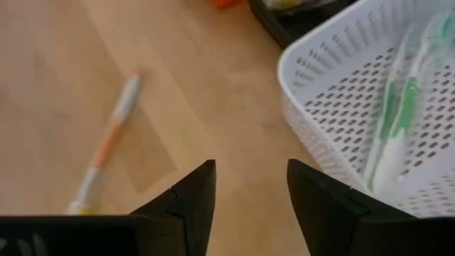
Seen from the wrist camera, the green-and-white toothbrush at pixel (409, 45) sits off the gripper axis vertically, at 5.4 cm up.
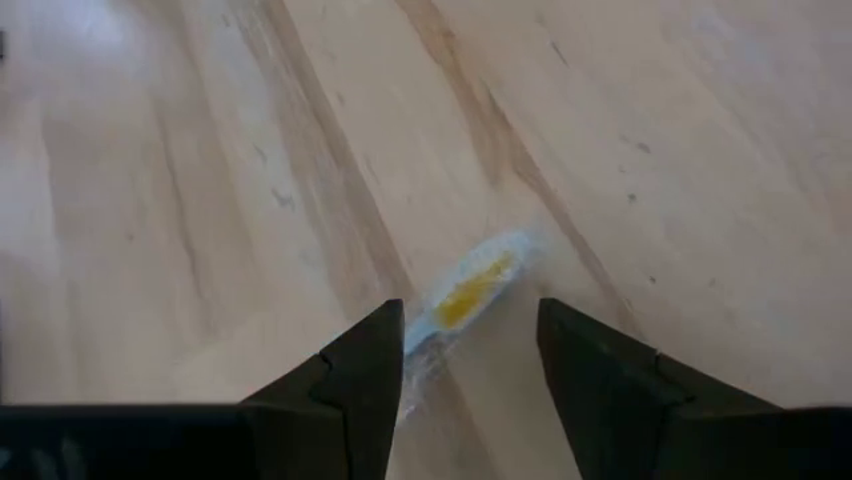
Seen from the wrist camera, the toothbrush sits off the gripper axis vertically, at 0.7 cm up.
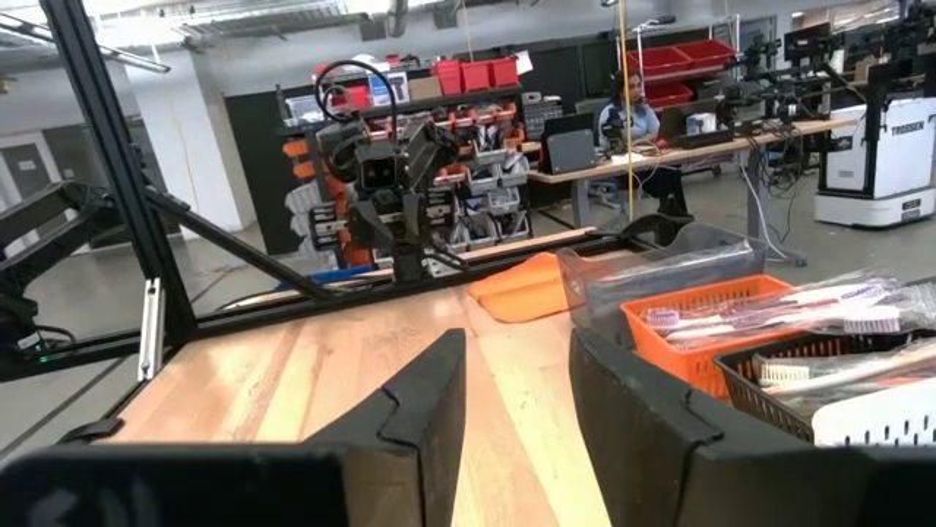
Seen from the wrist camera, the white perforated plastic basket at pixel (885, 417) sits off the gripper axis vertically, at 9.8 cm down.
